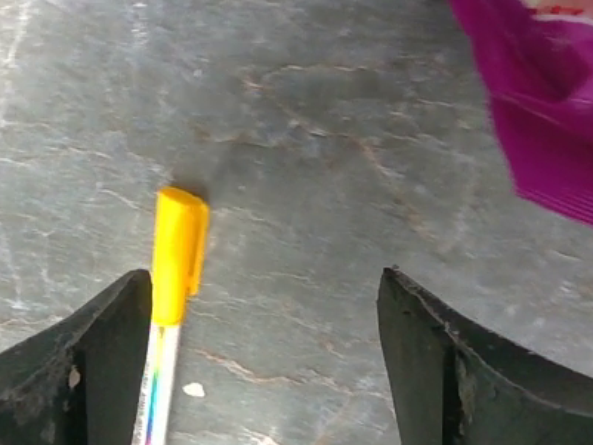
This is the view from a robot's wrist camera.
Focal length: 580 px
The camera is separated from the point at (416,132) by 6.6 inches.
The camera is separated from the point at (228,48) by 6.0 inches.
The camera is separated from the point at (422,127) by 6.6 inches.
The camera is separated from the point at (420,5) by 6.0 inches.
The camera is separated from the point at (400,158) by 6.7 inches.
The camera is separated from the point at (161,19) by 5.8 inches.
